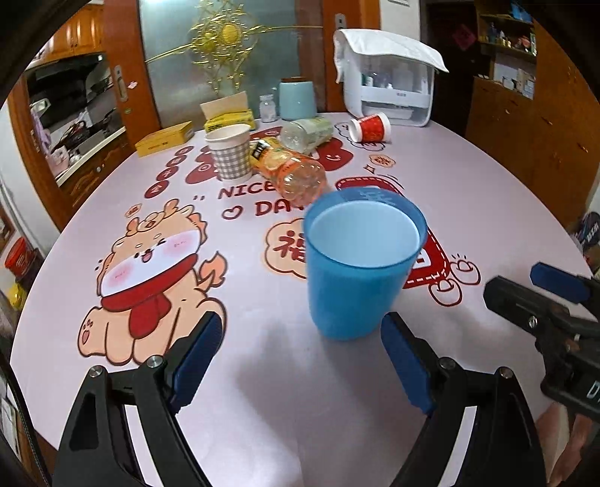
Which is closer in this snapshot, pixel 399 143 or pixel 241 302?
pixel 241 302

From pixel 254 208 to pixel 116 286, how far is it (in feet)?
0.697

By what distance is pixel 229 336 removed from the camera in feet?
0.592

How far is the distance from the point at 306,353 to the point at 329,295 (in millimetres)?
74

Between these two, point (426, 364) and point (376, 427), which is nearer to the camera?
point (426, 364)

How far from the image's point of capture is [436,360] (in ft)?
0.233

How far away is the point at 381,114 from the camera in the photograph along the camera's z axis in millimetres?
412

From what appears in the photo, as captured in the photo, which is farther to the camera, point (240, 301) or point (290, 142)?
point (290, 142)

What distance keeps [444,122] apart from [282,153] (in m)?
2.343

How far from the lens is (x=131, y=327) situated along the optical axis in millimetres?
184

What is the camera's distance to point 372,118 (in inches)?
16.19

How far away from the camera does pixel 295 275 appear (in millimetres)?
221

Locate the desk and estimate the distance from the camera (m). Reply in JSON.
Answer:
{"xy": [469, 195], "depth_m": 0.312}

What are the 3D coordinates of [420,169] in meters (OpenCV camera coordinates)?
(0.227, -0.157, 0.366)

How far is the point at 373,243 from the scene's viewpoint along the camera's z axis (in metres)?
0.118

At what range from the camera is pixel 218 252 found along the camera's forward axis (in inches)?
9.79

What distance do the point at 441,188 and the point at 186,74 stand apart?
2.676 feet

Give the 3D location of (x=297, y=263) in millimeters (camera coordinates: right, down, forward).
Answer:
(-1, 9, 232)
